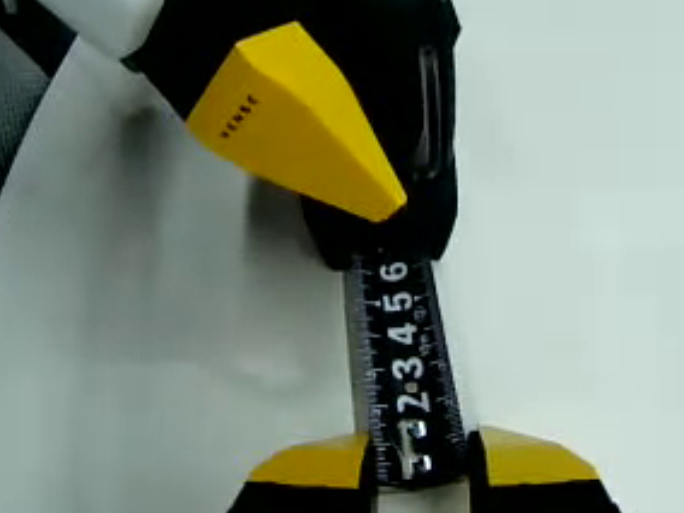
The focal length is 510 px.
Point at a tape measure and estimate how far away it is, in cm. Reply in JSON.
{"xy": [401, 367], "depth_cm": 12.4}
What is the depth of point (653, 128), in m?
0.19
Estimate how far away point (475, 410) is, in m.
0.13
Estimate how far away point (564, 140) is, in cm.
18.7
